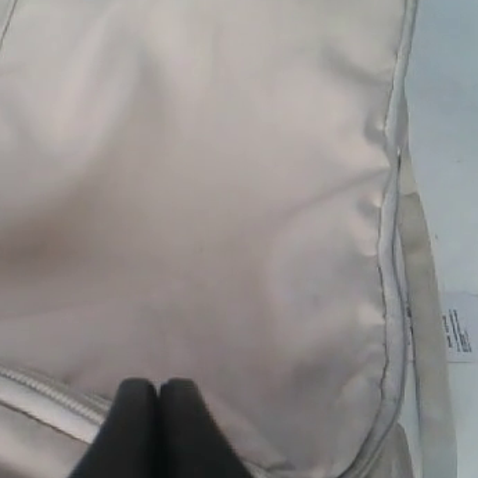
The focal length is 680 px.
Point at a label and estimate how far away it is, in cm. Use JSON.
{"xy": [462, 312], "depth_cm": 47.2}
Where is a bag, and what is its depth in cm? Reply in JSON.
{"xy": [6, 168], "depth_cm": 32.2}
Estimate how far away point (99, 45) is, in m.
0.35
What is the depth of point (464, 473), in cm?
41.0
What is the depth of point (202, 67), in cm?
35.4
